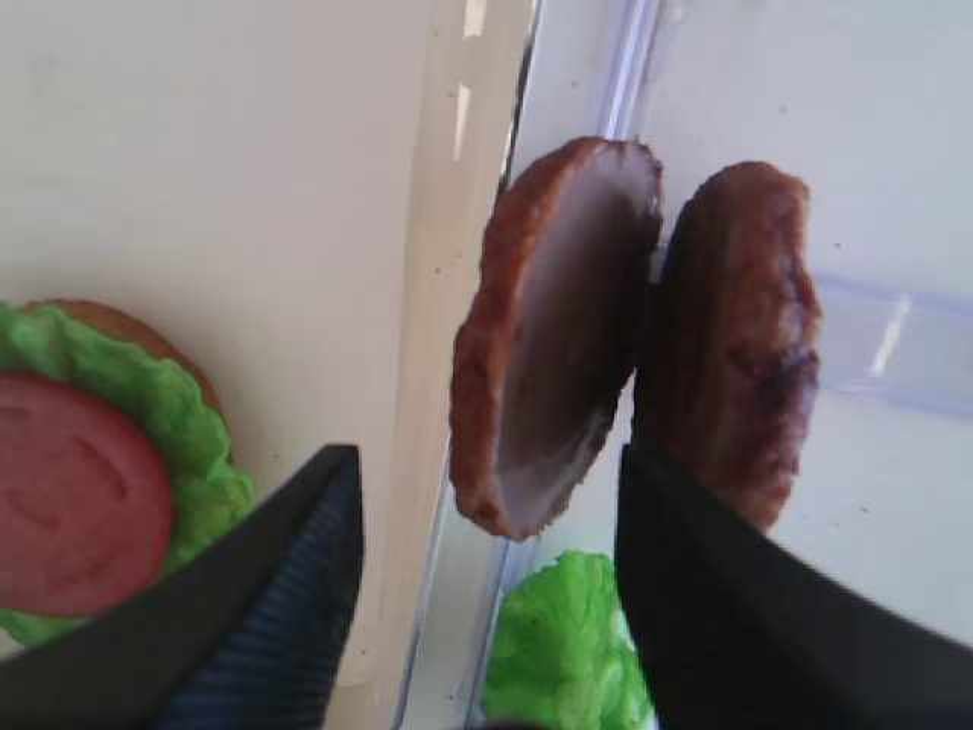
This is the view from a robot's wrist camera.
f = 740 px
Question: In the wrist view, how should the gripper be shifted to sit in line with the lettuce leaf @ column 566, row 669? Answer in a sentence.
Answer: The move is 2.5 cm to the right and 11.4 cm down.

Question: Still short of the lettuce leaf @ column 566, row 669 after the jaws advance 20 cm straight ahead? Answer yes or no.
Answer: No.

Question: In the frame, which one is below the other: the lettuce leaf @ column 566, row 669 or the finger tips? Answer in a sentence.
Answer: The lettuce leaf @ column 566, row 669 appears below the finger tips in the frame.

